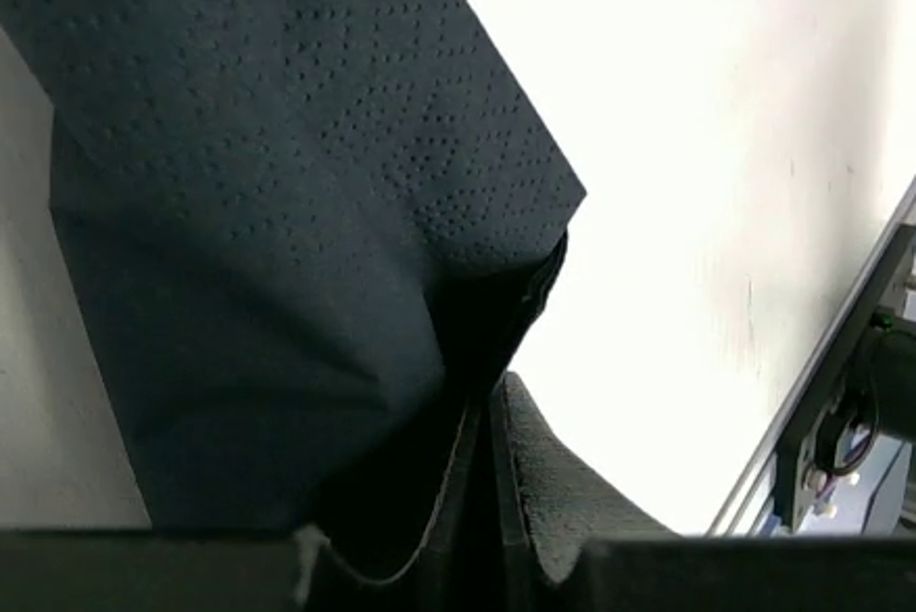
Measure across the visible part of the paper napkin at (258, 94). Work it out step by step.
Real size ≈ 5.6 cm
Opposite edges: (55, 166), (476, 19)
Size in the image = √((476 − 55)² + (166 − 19)²) = 446 px
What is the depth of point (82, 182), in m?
0.09
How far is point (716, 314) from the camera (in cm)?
26.4
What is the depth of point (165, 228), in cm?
9.0
